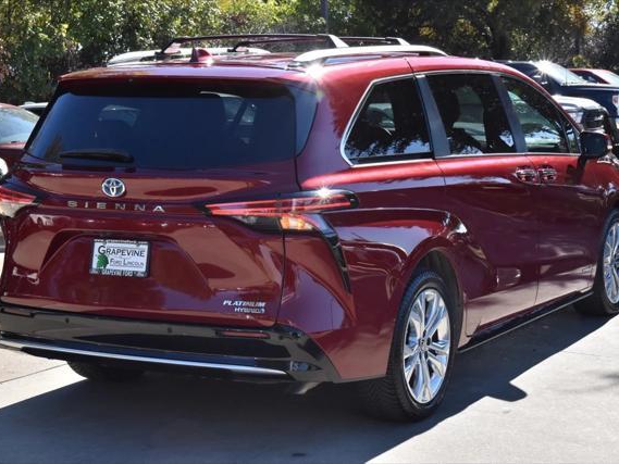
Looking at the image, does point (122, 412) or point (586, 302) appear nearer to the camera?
point (122, 412)

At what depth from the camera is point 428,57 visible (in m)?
6.20

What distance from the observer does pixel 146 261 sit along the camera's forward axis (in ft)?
16.3

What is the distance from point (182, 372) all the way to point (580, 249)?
3.31m

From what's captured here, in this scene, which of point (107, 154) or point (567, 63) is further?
point (567, 63)

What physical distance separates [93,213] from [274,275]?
902 millimetres

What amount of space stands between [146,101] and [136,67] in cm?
34

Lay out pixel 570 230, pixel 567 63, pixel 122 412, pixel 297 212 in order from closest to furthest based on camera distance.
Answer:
pixel 297 212
pixel 122 412
pixel 570 230
pixel 567 63

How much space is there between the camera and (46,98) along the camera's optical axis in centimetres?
2252

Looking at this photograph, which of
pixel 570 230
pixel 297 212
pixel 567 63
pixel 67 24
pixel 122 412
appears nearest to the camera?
pixel 297 212

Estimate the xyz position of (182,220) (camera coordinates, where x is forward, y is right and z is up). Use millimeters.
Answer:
(4870, -553, 52)

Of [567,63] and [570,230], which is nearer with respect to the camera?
[570,230]

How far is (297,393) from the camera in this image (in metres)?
6.05

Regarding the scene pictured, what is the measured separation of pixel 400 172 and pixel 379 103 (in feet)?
1.17

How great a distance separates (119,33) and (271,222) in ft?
66.5

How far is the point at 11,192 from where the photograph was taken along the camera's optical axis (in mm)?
5352

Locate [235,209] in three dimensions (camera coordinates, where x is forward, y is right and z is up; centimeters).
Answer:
(480, -32, 10)

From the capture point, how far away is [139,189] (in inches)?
195

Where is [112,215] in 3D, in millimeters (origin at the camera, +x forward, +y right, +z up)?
(4986, -877, 73)

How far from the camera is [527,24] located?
1508 inches

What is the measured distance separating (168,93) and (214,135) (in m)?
0.36

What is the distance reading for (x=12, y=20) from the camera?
2061cm

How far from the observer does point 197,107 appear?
5081 mm
